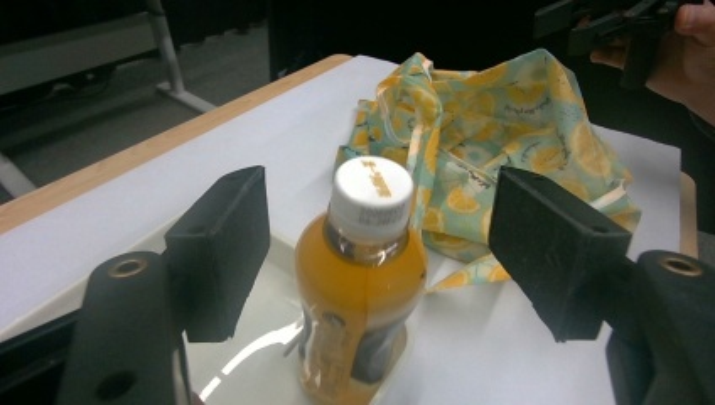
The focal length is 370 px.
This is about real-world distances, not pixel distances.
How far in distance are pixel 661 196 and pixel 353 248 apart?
453mm

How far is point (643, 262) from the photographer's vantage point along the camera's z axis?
68 mm

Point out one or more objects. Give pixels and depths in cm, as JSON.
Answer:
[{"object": "bottle", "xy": [363, 286], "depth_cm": 14.5}]

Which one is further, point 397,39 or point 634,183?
point 397,39

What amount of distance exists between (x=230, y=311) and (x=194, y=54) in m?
2.520

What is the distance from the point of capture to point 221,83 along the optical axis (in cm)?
197.3

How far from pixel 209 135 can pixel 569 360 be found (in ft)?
1.407

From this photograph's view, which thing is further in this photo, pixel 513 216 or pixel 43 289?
pixel 43 289

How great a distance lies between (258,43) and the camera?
2.428m

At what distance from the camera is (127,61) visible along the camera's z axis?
2026 mm

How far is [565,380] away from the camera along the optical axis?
0.841ft

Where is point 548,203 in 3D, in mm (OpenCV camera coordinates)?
(44, 0, 84)

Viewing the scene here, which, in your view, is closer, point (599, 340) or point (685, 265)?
point (685, 265)

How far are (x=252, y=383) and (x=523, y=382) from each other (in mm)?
185

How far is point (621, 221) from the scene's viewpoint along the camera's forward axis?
303 millimetres

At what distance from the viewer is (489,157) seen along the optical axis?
414 millimetres

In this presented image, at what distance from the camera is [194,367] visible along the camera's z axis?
9.55 inches

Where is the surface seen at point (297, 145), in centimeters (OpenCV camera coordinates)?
(-7.2, -6.9, 44.4)
